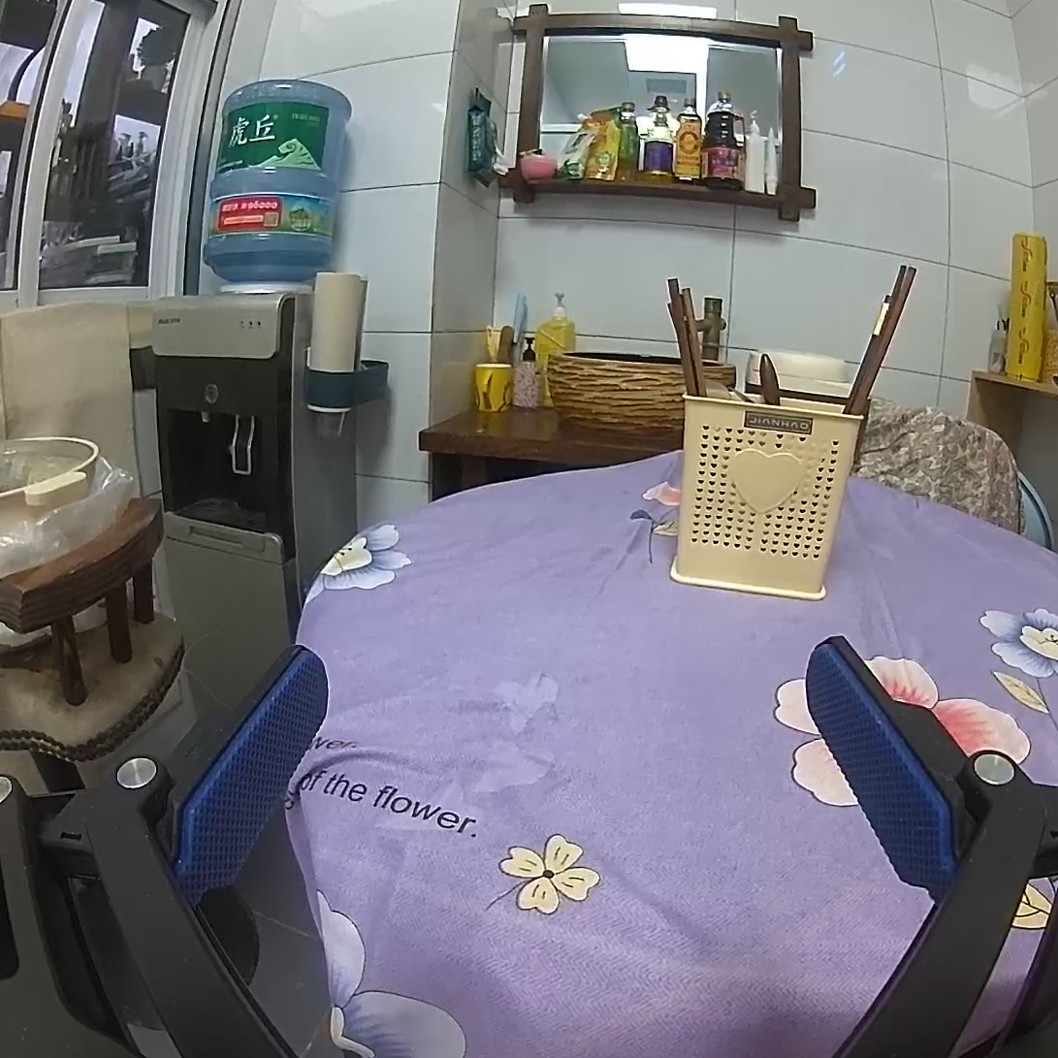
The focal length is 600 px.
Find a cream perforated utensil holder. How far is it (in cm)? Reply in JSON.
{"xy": [761, 501], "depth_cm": 44.6}
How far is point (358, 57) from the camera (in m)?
0.98
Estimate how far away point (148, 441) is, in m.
0.92
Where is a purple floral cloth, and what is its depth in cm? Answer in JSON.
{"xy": [578, 829], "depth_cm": 22.4}
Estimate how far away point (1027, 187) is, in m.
1.13
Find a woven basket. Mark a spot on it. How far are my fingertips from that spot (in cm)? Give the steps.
Where the fingertips would meet: pixel (566, 631), depth: about 13.1 cm
Woven basket: pixel (594, 388), depth: about 106.0 cm
Forward = object depth - fingertip depth = 106.0 - 13.1 = 92.9 cm
Right of the fingertips: about 5.0 cm
Down from the fingertips: about -19.1 cm
Distance = sqrt(forward^2 + right^2 + down^2) = sqrt(92.9^2 + 5.0^2 + (-19.1)^2) = 95.0 cm
